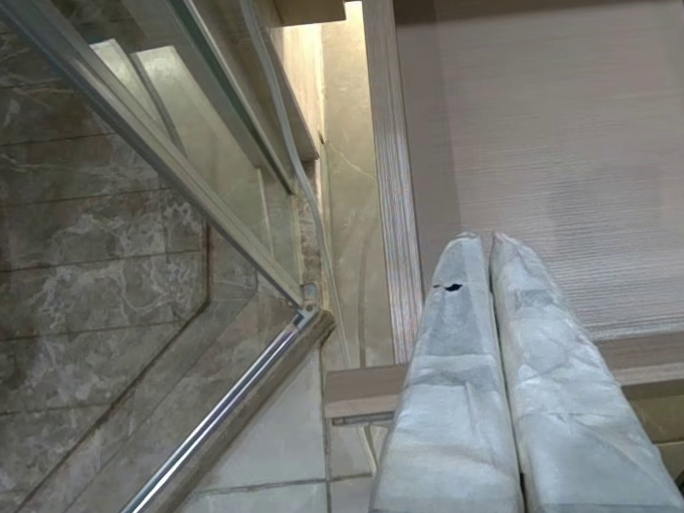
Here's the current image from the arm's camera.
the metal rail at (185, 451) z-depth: 60.8 cm
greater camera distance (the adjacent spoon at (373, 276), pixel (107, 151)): No adjacent spoon in this image
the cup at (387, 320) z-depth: Can't see any cup
